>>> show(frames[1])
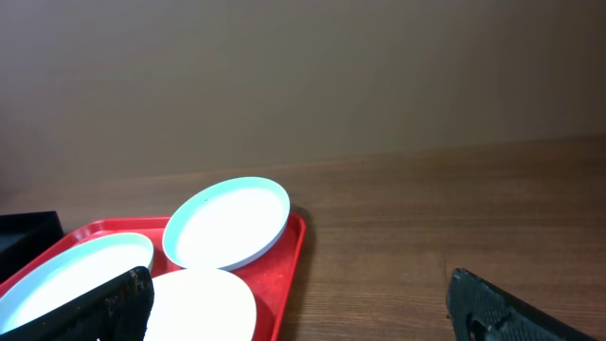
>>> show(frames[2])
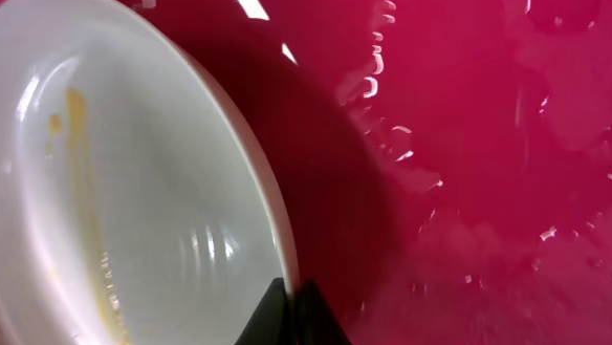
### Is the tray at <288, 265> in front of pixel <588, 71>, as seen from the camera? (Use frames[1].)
Yes.

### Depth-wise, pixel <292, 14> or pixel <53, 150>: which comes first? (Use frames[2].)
Pixel <292, 14>.

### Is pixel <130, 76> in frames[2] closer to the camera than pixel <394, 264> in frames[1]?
Yes.

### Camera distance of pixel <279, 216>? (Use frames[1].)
Roughly 430 mm.

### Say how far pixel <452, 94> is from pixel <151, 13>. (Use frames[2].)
Roughly 115 mm.

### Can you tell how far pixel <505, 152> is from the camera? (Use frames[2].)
Roughly 92 mm.

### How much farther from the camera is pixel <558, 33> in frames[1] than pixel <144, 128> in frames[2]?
360 mm.

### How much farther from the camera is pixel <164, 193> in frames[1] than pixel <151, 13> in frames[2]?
496 mm.

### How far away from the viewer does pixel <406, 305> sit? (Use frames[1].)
Roughly 294 mm.

